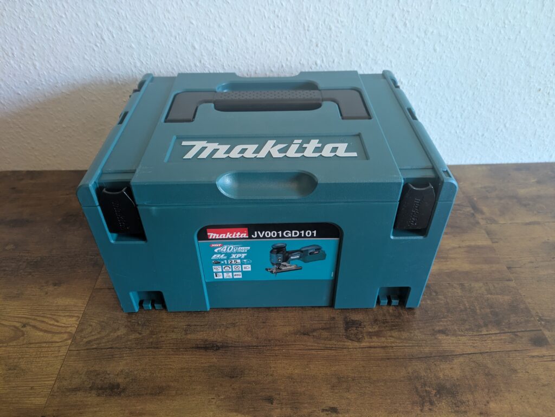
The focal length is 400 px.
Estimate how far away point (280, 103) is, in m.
0.54
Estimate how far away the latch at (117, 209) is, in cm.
44.0
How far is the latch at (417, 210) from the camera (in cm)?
44.2
